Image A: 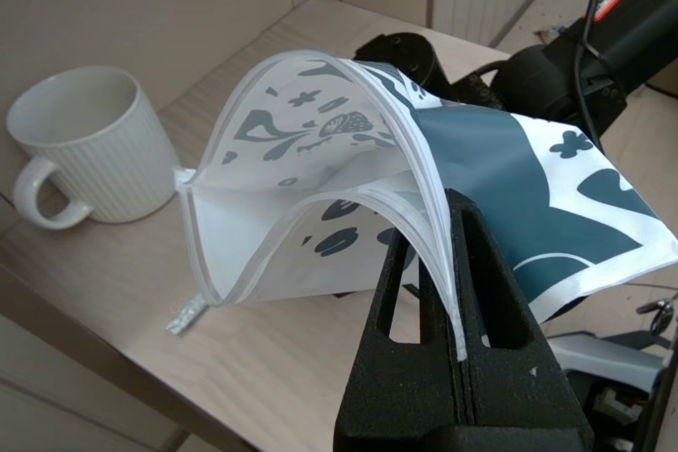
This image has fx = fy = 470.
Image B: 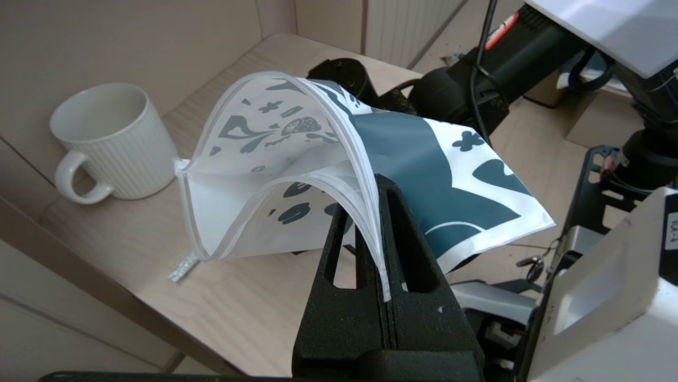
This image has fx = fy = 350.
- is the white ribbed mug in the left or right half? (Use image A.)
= left
